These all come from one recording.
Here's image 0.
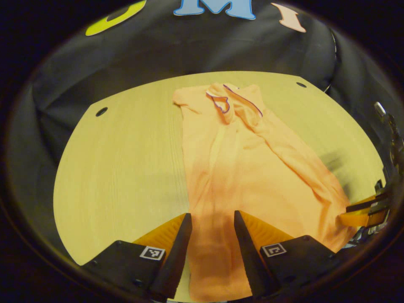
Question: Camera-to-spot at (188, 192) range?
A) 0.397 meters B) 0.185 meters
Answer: B

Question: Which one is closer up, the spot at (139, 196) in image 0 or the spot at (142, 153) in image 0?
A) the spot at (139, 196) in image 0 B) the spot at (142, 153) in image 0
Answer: A

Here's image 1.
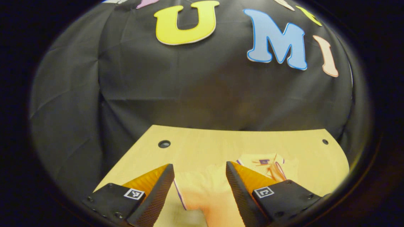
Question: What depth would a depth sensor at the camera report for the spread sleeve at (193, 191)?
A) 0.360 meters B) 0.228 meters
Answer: B

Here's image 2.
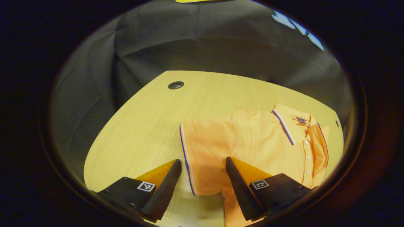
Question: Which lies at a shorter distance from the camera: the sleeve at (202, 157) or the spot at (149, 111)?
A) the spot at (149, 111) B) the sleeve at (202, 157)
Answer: B

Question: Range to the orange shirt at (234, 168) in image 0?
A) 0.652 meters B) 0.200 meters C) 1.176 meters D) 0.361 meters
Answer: B

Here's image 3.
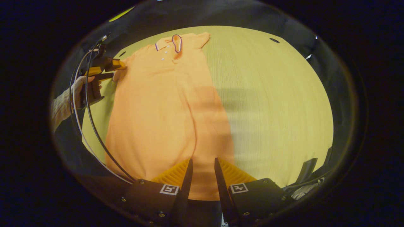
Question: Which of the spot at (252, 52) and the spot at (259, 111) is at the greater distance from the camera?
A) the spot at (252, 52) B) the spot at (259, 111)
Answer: A

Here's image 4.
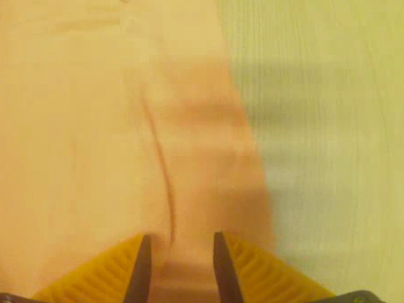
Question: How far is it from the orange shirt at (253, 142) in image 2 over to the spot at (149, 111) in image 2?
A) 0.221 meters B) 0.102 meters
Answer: A

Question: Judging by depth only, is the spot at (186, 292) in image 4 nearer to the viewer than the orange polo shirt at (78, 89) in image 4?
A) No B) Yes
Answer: B

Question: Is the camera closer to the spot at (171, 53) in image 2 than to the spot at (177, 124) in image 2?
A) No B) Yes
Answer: A

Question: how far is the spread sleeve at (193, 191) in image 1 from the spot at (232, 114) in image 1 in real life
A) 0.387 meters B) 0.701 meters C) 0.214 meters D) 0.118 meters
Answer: A

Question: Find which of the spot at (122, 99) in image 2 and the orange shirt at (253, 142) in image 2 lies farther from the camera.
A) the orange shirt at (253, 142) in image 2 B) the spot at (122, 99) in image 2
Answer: B

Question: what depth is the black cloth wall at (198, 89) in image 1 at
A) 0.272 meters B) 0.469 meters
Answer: B

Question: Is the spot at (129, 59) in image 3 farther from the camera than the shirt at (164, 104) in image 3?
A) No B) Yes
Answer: B

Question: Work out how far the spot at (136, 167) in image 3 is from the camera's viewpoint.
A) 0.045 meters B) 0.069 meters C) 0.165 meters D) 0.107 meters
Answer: C

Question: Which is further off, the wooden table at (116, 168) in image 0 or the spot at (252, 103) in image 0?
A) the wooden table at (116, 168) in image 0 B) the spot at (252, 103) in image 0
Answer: B

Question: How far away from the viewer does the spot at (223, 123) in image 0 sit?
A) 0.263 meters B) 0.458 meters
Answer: A

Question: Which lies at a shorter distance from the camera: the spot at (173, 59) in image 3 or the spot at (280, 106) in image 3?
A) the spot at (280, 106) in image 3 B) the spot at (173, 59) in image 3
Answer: A

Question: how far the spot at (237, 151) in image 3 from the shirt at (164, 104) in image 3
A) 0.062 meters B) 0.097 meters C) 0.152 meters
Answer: C

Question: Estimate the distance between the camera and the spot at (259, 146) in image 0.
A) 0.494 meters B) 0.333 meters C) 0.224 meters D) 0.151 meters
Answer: C

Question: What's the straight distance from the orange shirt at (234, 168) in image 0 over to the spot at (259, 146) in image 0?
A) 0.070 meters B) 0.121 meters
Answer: A

